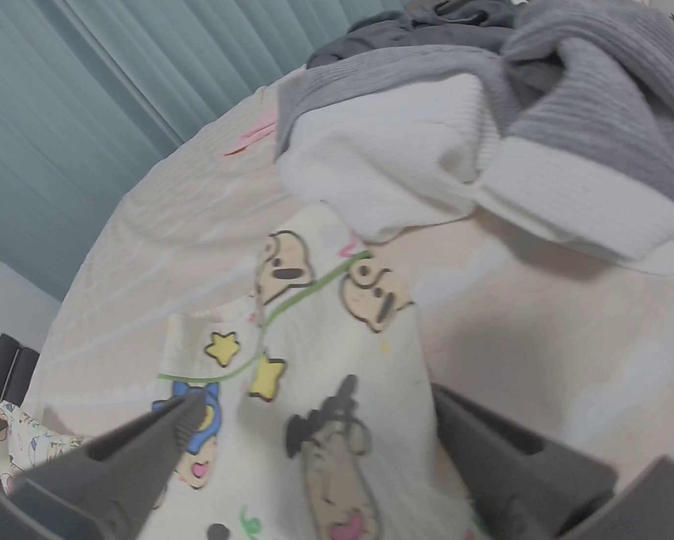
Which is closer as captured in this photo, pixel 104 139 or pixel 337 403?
pixel 337 403

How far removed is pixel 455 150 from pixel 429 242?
0.153 feet

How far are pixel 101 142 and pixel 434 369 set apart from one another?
1.564 m

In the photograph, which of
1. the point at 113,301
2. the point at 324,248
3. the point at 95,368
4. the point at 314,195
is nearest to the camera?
the point at 324,248

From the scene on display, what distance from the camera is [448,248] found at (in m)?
0.120

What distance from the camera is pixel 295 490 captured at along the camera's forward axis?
0.079 metres

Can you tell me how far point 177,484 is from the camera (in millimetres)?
89

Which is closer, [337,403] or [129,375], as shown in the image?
[337,403]

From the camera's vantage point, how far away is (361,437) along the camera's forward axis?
8.3cm

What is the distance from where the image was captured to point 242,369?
11.9cm

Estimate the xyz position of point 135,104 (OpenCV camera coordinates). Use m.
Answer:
(-0.906, -0.768, 0.804)

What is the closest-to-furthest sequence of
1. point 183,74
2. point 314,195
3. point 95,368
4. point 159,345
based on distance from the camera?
point 314,195, point 159,345, point 95,368, point 183,74

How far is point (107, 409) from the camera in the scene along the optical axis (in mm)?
148

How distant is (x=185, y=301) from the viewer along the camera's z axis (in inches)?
7.30

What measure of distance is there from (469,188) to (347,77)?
4.34 inches

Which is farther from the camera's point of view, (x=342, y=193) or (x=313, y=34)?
(x=313, y=34)

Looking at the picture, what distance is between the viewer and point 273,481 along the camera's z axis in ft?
0.271

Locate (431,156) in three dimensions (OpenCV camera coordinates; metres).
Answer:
(0.042, -0.048, 0.101)

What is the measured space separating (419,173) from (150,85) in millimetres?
1326

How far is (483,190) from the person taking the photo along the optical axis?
0.300 ft

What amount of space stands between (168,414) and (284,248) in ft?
0.285

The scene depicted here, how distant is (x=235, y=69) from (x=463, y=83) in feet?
4.018

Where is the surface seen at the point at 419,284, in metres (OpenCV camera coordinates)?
(0.038, 0.007, 0.116)
